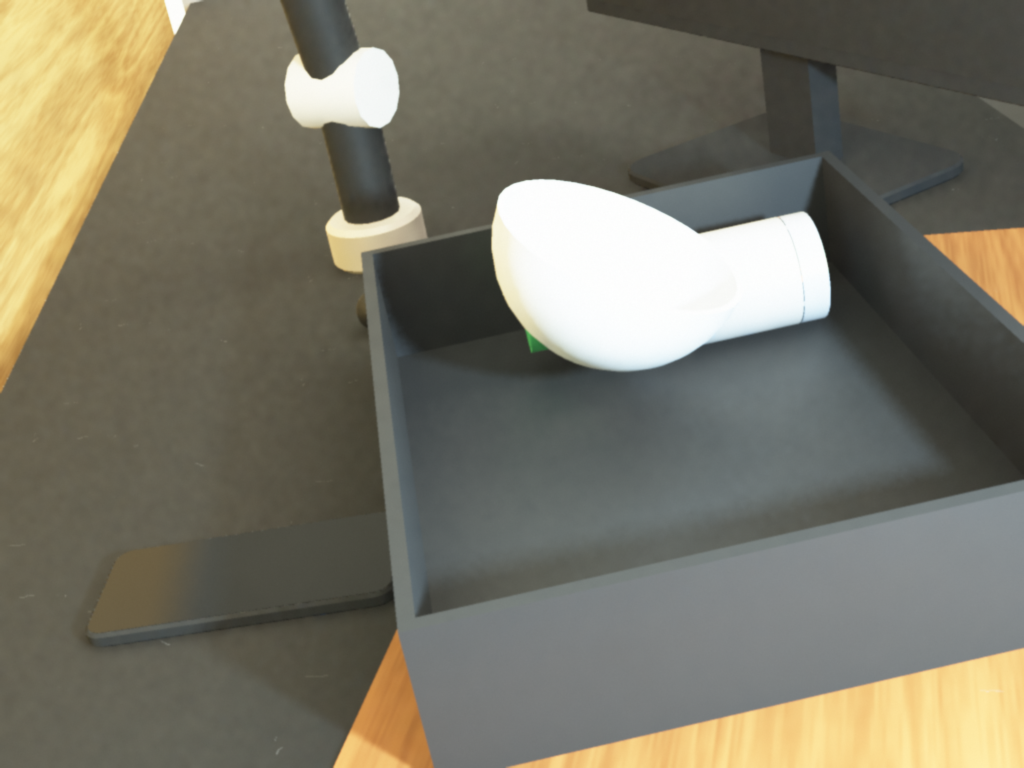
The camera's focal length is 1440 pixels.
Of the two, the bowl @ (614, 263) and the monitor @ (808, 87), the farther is the monitor.
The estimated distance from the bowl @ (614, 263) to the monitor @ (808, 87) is 30.9 centimeters.
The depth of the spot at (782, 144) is 109.6 centimeters.
